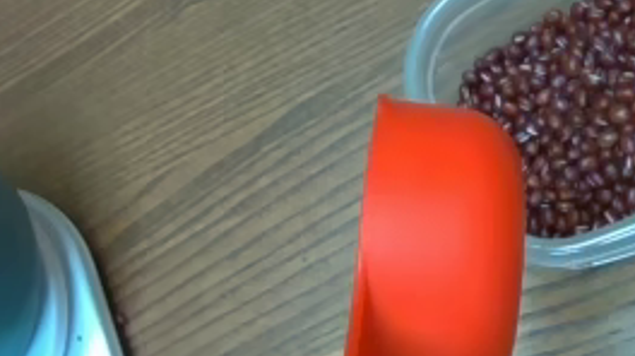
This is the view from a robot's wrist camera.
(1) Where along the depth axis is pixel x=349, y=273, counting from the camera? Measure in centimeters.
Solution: About 35.9 cm.
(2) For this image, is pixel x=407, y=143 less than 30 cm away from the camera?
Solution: Yes.
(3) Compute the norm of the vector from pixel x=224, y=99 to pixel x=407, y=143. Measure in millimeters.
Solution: About 279 mm.
